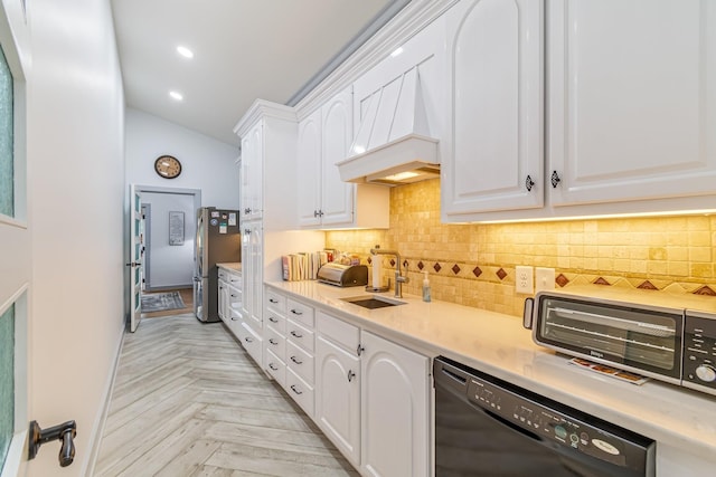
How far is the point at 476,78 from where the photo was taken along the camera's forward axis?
1407 mm

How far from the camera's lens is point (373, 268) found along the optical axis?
2.36 m

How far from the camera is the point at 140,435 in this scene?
7.12 ft

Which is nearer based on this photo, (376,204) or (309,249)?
(376,204)

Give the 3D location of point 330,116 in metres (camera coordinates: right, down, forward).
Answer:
(-0.21, -0.94, 2.53)

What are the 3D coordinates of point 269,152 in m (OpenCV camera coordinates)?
(-0.80, -0.77, 2.95)

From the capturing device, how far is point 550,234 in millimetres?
1473

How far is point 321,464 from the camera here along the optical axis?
1.90 metres

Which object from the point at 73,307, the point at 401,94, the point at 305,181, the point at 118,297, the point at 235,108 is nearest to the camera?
the point at 73,307

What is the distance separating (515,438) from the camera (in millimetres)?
943

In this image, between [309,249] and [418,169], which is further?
[309,249]

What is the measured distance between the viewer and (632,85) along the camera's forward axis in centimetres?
95

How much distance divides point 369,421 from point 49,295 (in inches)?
53.9

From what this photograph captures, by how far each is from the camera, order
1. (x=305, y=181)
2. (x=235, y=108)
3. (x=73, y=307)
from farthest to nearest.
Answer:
(x=235, y=108), (x=305, y=181), (x=73, y=307)

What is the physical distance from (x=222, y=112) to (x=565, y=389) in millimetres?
5033

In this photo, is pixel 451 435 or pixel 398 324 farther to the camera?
pixel 398 324

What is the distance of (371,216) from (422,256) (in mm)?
462

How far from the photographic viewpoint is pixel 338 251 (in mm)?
3064

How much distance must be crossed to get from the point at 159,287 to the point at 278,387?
6.21 meters

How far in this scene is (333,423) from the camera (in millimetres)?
1865

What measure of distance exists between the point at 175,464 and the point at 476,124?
7.95 feet

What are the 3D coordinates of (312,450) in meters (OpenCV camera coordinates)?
(-0.28, 1.30, 2.02)

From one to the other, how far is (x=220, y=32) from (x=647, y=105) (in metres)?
3.18
